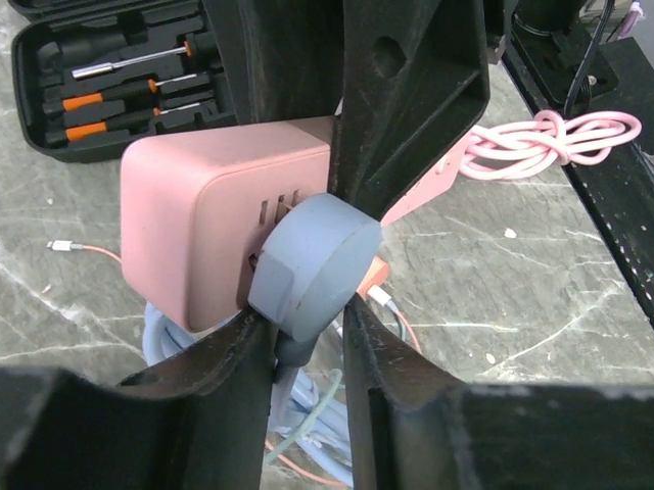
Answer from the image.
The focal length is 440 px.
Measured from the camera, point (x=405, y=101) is 12.9cm away.
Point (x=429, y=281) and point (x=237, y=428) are 29.5cm apart.
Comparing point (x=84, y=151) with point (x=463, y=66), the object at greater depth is point (x=84, y=151).
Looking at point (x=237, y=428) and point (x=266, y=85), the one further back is point (x=266, y=85).
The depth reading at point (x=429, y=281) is 36.0cm.
